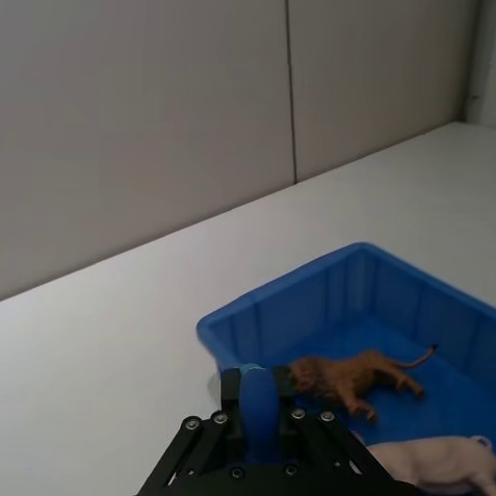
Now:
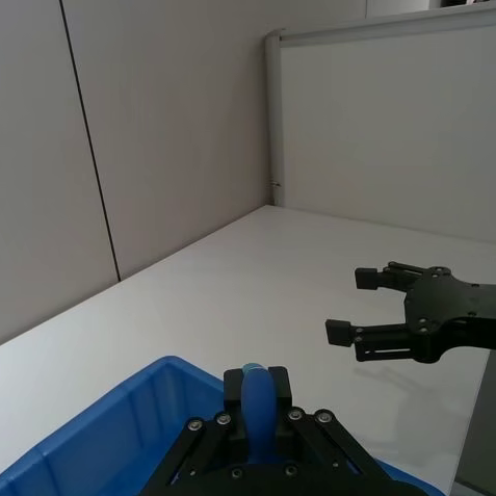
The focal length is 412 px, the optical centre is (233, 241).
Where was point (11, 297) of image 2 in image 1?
[207, 182]
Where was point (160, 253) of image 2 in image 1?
[338, 159]
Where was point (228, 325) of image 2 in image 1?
[410, 234]
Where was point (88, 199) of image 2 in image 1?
[280, 95]
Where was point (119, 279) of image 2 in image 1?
[295, 180]
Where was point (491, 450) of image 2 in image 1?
out of view
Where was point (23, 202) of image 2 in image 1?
[224, 92]
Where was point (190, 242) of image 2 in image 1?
[368, 153]
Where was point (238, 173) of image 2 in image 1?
[432, 80]
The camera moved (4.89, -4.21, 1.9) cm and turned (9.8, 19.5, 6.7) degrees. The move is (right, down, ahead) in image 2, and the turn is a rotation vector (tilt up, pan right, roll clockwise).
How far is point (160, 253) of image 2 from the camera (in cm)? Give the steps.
Match in image 1: (338, 159)
Lens distortion: small
With the camera's turn undone = (338, 159) rotated by (-9.8, -19.5, -6.7) degrees = (189, 229)
Shift in x = 189 - 160 = 29 px
Pixels from centre = 189 - 233 = -44 px
Depth = (focal length · move right - pixels from centre · move ahead) / shift = (412 · 4.89 - (-44) · 1.9) / 29 = (2014.68 - (-83.6)) / 29 = 2098.28 / 29 = 72.4 cm
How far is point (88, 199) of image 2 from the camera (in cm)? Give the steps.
Match in image 1: (280, 95)
Lens distortion: small
With the camera's turn undone = (280, 95) rotated by (-9.8, -19.5, -6.7) degrees = (126, 172)
Shift in x = 126 - 88 = 38 px
Pixels from centre = 126 - 233 = -107 px
Depth = (focal length · move right - pixels from centre · move ahead) / shift = (412 · 4.89 - (-107) · 1.9) / 38 = (2014.68 - (-203.3)) / 38 = 2217.98 / 38 = 58.4 cm
